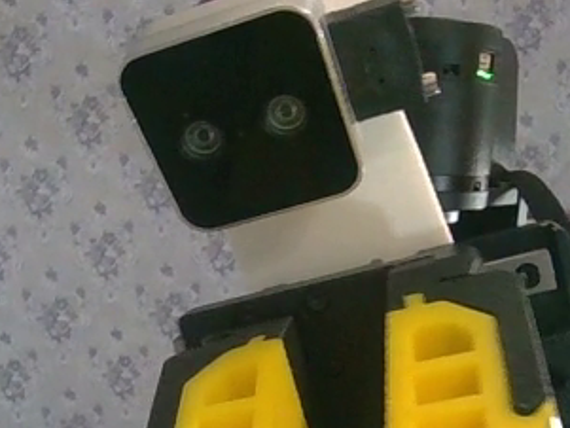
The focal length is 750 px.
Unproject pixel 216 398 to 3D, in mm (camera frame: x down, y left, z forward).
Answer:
(35, 13, 139)

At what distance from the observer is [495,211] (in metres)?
0.262

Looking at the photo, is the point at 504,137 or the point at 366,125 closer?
the point at 366,125

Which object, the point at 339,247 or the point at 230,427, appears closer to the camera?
the point at 230,427

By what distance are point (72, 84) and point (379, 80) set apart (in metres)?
0.604

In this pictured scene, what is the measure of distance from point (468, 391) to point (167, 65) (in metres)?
0.083

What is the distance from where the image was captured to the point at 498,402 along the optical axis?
11.1 cm

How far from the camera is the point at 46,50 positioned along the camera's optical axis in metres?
0.703

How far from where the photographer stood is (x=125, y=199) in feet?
2.388

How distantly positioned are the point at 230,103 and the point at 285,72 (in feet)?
0.041

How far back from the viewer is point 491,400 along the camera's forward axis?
4.39 inches

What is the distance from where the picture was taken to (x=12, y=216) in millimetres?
738

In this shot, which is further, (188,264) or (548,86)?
(188,264)

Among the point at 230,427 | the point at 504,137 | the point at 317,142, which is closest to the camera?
the point at 230,427

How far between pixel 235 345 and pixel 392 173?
0.164 ft

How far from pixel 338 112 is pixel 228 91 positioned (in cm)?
2.2

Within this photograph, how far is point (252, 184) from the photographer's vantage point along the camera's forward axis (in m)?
0.158

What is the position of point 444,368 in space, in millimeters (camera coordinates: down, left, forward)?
(26, -27, 122)

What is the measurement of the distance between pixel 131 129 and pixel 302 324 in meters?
0.578

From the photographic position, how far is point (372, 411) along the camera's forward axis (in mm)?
163

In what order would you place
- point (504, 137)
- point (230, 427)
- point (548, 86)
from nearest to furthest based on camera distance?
point (230, 427)
point (504, 137)
point (548, 86)

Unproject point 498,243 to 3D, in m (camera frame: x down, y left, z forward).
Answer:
(0.008, -0.054, 0.187)

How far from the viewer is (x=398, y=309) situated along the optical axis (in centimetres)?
14.2
